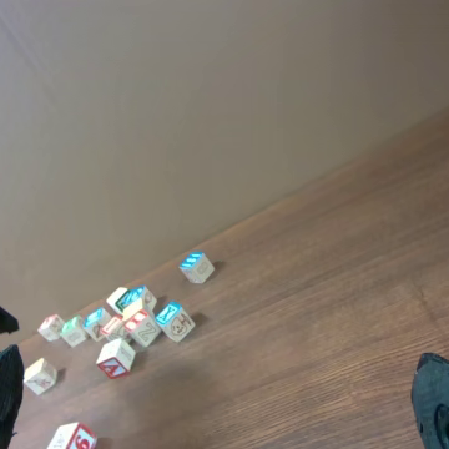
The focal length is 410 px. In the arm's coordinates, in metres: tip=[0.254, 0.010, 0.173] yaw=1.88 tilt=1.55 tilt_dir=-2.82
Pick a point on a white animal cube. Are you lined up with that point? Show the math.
White animal cube: pixel (173, 318)
Spot straight below the gripper: below the image
Offset right in the image ~ -0.160 m
Offset up in the image ~ 0.297 m
Image right, in the arm's axes = (cos(yaw), sin(yaw)) = (cos(1.88), sin(1.88)) = (-0.304, 0.953)
Image up, in the arm's axes = (-sin(yaw), cos(yaw)) = (-0.953, -0.304)
Move = offset right * image right + offset up * image up = -0.160 * (-0.304, 0.953) + 0.297 * (-0.953, -0.304) = (-0.234, -0.243) m
Goal = tip + move = (0.254, 0.010) + (-0.234, -0.243) = (0.020, -0.233) m
Length of the move = sqrt((-0.234)**2 + (-0.243)**2) = 0.337 m
Lined up (within 0.02 m)? 0.337 >= 0.02, so no
